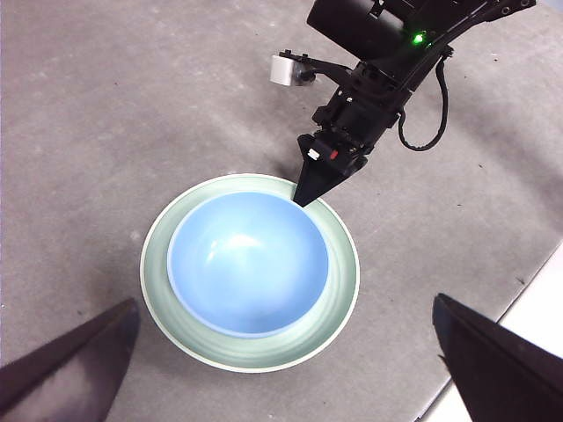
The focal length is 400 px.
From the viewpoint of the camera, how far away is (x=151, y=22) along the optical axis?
0.585m

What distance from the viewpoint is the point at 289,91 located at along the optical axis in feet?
1.799

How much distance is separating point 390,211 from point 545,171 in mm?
248

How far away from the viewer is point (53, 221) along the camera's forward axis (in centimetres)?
38.7

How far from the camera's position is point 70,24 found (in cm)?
55.3

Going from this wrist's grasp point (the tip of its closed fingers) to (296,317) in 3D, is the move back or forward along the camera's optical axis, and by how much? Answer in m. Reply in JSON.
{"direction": "forward", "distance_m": 0.222}

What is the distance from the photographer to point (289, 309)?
1.180 ft

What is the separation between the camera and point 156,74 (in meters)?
0.525

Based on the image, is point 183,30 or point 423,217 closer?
point 423,217

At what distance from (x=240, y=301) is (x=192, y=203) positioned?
10.4 centimetres

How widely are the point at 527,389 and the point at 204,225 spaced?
0.314 metres

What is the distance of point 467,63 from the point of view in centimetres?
65.2

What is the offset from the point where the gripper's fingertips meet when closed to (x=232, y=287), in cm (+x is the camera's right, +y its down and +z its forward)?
(-5.4, 4.2, 25.6)

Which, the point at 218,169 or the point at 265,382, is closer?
the point at 265,382

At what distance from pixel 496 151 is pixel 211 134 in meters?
0.380

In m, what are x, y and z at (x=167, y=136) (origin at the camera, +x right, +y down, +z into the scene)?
(-0.141, -0.088, 0.470)

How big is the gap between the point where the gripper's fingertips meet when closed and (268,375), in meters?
0.244

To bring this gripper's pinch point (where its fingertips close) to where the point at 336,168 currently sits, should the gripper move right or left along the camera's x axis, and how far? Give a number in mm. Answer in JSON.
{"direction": "right", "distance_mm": 44}

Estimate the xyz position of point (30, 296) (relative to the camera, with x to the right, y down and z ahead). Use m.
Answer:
(-0.222, 0.073, 0.346)

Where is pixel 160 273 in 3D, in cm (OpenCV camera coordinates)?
(-11.1, 5.4, 34.9)

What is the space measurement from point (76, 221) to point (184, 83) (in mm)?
232

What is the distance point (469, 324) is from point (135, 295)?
1.053 feet

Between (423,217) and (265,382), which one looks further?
(423,217)

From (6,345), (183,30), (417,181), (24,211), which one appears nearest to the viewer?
(6,345)

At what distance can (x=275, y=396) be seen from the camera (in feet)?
1.091

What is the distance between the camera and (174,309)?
1.102ft

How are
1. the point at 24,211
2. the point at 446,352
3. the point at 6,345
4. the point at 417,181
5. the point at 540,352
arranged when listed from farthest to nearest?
the point at 417,181 > the point at 24,211 > the point at 6,345 > the point at 446,352 > the point at 540,352
